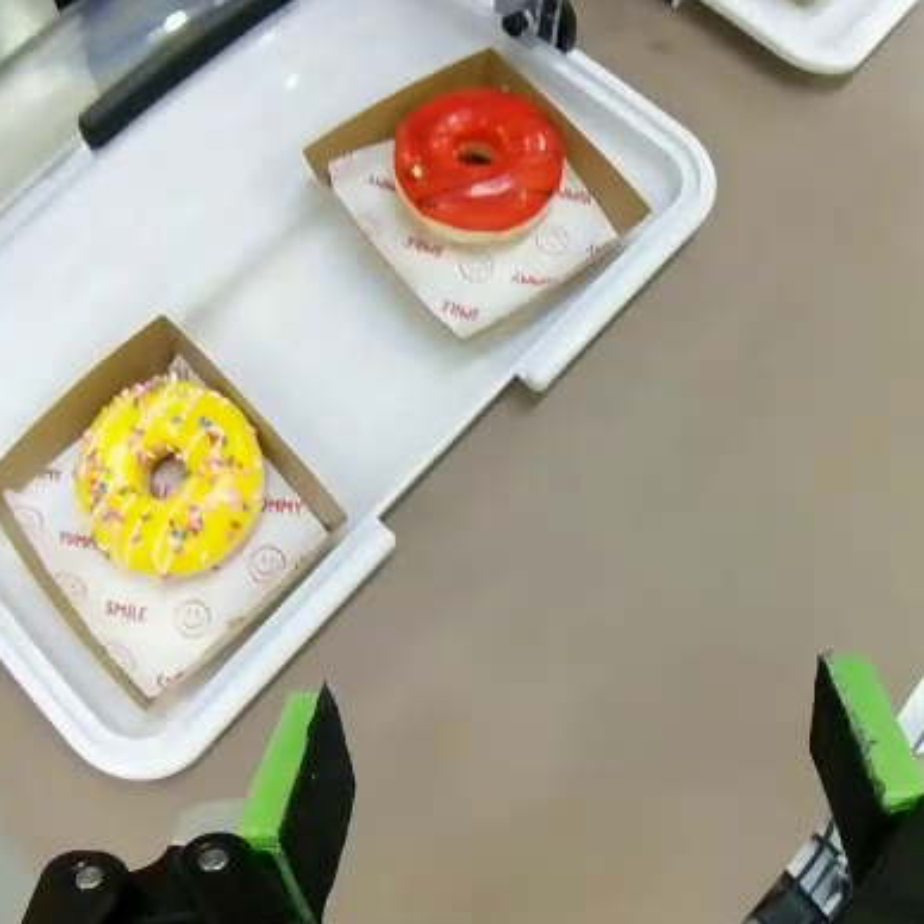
Which way should a wrist camera swing, left or right, to re-center its view from the yellow donut at (179, 534) to the red glazed donut at (477, 153)? right
If this photo were printed on clear film and viewed from the back, would the red glazed donut at (477, 153) be on the left or right of the yellow donut at (179, 534)? left
If someone blew on the cardboard tray at (158, 344) from the side facing the middle of the photo, which way would it drift in the image, right or left? left
If the image is covered over from the bottom upward, is the red glazed donut at (477, 153) hidden before the white paper liner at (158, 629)? no
Suppose the wrist-camera picture is spun 180 degrees. Of the white paper liner or the red glazed donut at (477, 153), which ends up closer to the image's top? the white paper liner
